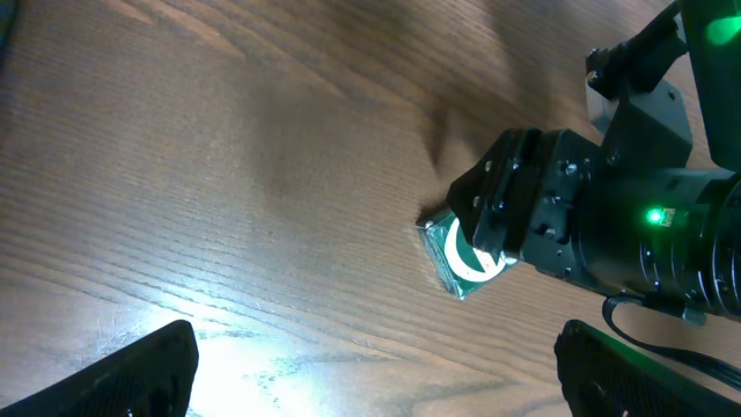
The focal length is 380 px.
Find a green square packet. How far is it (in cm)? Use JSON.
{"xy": [467, 266], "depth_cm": 28.0}
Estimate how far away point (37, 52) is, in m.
0.223
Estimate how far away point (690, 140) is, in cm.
18.3
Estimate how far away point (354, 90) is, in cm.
27.9
